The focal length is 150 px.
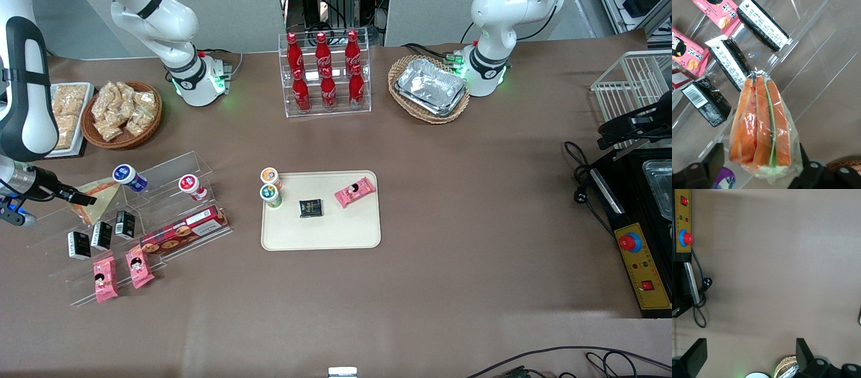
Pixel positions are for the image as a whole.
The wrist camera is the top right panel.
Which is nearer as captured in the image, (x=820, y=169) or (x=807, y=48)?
(x=820, y=169)

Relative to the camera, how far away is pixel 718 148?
13.6 centimetres

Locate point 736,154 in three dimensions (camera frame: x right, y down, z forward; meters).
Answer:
(-0.024, 0.048, 0.121)

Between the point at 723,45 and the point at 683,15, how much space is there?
196 millimetres

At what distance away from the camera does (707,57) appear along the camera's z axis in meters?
0.286

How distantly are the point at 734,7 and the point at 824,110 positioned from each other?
30.3cm

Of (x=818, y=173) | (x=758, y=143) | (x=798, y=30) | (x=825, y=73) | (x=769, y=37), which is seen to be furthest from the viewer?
(x=825, y=73)

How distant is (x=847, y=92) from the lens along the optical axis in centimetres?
37.1

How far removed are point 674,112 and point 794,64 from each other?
0.307 metres

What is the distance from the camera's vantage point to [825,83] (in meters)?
0.363

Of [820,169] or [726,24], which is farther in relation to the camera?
[726,24]

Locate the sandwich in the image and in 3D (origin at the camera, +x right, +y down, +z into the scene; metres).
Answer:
(761, 126), at (-0.004, 0.027, 0.129)

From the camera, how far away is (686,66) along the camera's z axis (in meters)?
0.279

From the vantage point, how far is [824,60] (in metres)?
0.348

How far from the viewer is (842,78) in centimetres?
36.1

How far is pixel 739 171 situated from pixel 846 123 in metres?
0.298

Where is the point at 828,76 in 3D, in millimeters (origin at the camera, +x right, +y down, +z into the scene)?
(147, -43, 359)

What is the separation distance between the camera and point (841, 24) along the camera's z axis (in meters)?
0.328
